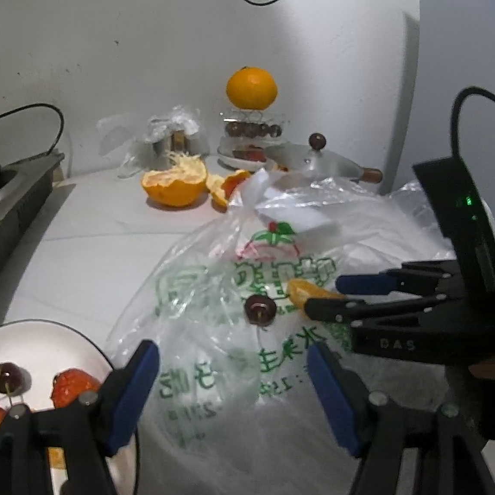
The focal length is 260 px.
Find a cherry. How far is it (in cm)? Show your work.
Location: (260, 310)
Opposite edges: (244, 307), (276, 313)
Size in the image = sqrt((276 - 244)^2 + (313 - 307)^2) = 33 px
Physical size: about 2.7 cm
Distance from the camera = focal length * physical size / size in the image = 260 * 2.7 / 33 = 21.3 cm
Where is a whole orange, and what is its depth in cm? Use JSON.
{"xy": [251, 89], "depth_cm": 37.8}
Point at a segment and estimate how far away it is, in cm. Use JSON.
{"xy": [297, 288], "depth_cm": 22.9}
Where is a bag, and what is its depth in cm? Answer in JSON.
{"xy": [215, 432], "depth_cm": 14.5}
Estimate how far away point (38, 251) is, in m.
0.280
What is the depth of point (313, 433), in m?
0.146
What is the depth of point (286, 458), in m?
0.133
